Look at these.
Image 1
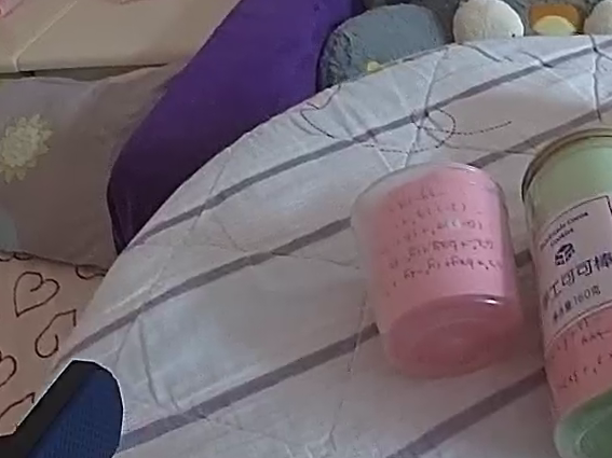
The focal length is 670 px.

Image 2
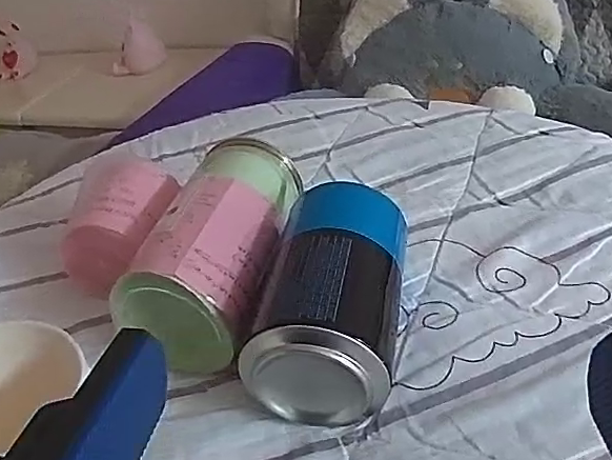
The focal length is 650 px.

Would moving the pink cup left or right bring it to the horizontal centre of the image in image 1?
Left.
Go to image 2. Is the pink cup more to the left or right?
Left.
